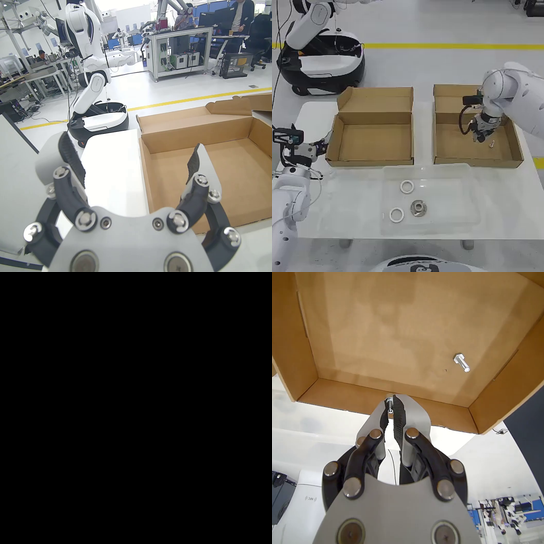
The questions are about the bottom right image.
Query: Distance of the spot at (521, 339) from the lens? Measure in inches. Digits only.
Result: 6.4
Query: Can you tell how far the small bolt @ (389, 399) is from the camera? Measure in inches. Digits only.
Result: 5.0
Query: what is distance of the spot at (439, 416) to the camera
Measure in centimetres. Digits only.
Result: 22.9
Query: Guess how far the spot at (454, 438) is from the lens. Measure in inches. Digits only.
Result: 14.4
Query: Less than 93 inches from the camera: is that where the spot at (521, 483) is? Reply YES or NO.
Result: NO
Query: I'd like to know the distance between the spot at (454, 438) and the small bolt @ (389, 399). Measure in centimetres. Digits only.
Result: 29.9
